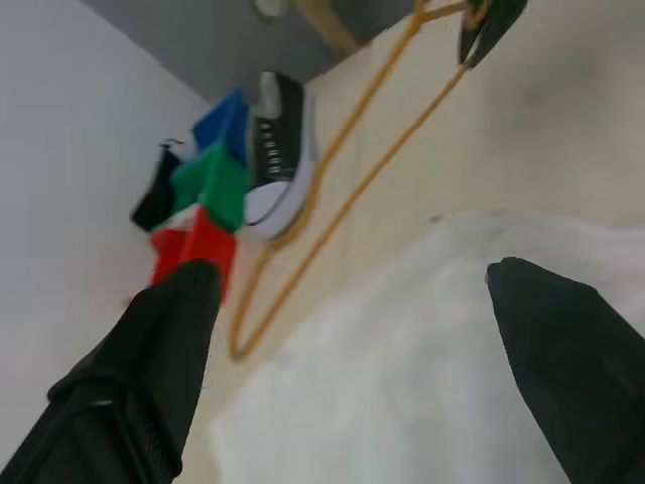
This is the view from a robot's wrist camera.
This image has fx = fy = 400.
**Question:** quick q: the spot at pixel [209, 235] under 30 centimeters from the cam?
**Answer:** no

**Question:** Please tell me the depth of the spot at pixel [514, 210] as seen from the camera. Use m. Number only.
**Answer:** 0.287

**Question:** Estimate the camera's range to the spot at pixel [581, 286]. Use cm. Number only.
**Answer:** 7.7

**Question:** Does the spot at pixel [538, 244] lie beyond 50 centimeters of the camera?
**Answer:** no

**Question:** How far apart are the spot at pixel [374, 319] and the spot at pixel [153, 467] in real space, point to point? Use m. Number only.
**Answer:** 0.262

